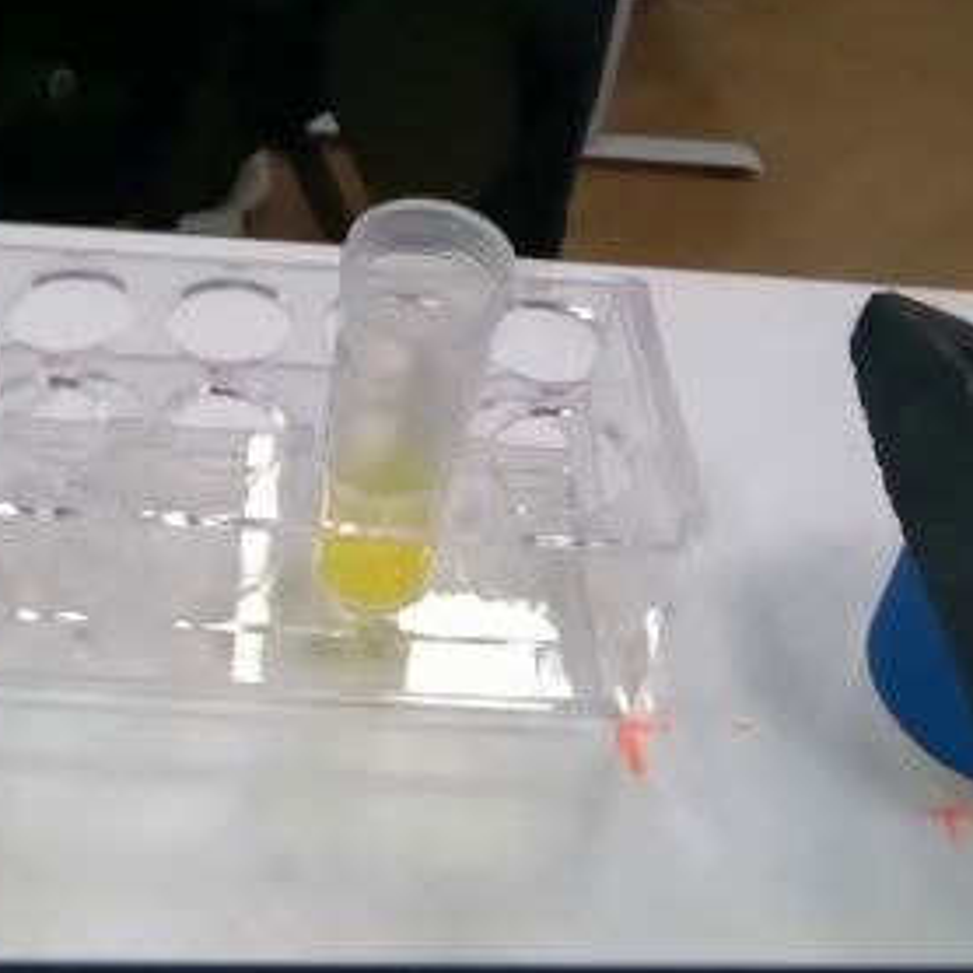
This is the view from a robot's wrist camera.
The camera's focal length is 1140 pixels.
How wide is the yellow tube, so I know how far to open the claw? Approximately 26 millimetres.
